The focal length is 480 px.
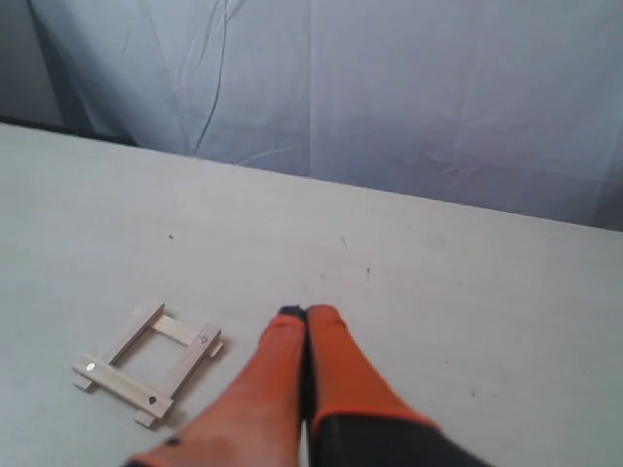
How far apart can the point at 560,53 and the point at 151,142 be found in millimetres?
761

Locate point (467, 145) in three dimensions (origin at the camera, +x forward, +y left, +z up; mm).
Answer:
(752, -246, 105)

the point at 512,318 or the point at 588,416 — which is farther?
the point at 512,318

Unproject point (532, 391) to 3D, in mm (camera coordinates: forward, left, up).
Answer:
(454, -209, -168)

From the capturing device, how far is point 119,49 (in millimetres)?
881

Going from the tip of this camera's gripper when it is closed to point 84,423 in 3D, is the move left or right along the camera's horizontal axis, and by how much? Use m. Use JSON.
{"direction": "left", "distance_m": 0.199}

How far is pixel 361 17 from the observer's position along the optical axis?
26.91 inches

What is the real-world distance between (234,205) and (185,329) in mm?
232

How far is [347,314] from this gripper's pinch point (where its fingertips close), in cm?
41.8

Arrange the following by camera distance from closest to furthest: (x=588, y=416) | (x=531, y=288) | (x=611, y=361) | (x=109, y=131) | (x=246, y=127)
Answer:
(x=588, y=416) < (x=611, y=361) < (x=531, y=288) < (x=246, y=127) < (x=109, y=131)

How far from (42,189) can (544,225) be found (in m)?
0.73

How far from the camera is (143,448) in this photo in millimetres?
409

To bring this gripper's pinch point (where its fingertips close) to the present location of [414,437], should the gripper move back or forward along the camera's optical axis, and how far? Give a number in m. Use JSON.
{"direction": "back", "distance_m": 0.053}

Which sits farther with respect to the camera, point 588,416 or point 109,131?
point 109,131

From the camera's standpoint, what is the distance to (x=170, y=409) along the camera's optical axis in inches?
17.03

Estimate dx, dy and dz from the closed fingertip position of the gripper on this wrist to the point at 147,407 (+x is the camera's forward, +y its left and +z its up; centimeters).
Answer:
(31.1, 14.5, -14.1)

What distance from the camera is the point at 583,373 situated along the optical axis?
471 mm

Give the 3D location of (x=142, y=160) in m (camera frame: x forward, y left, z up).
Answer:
(0.797, 0.278, 0.087)

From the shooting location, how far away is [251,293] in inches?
21.83

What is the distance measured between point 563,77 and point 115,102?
805 millimetres

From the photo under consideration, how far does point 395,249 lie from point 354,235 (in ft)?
0.19

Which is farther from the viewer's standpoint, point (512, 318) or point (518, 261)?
point (518, 261)

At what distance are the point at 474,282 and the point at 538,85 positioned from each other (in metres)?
0.30

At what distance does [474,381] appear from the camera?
0.46 meters

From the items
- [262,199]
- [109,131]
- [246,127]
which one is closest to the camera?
[262,199]

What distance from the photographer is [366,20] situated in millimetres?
684

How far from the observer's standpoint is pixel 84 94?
1000 mm
